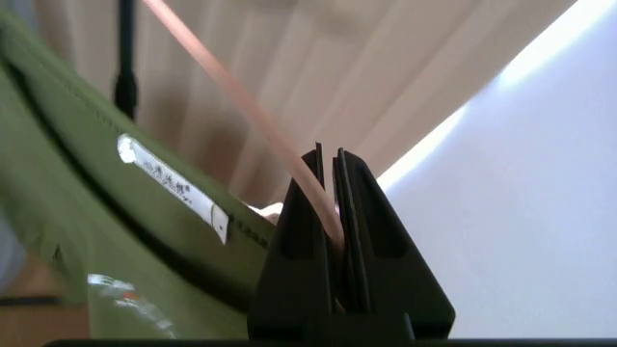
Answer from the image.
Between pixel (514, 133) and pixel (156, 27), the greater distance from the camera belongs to pixel (514, 133).
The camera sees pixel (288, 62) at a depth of 26.8 inches.
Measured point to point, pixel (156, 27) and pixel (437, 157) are 31.8 inches apart.
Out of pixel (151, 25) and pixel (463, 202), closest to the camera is pixel (151, 25).
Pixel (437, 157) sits 37.6 inches from the camera.
